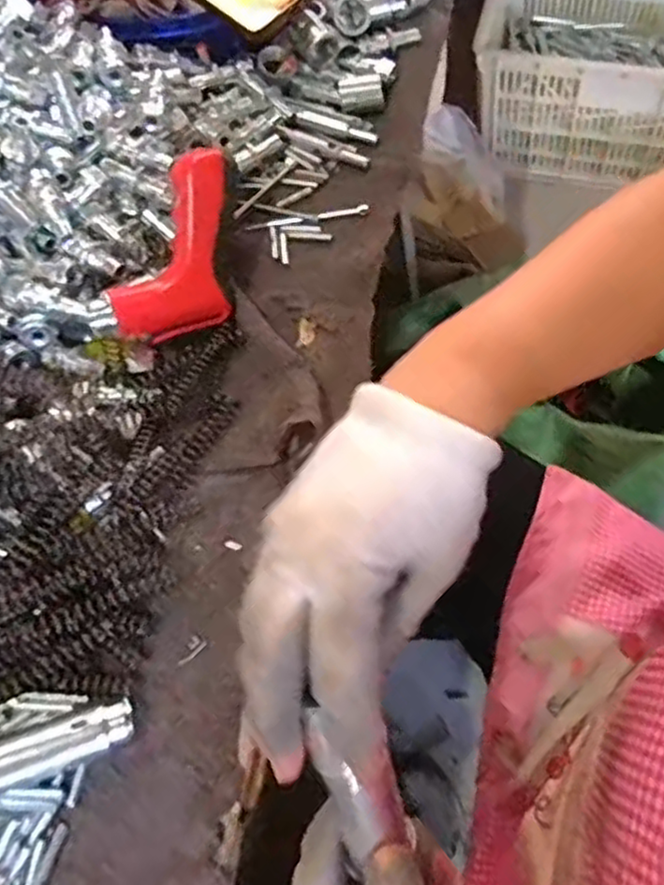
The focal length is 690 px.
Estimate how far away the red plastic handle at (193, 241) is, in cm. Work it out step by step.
Edges: (184, 153), (191, 333)
True size ≈ 11.3 cm
Size in the image = √((191 - 184)² + (333 - 153)²) = 180 px
Depth = focal length · true size / size in the image = 690 · 11.3 / 180 = 43.3 cm
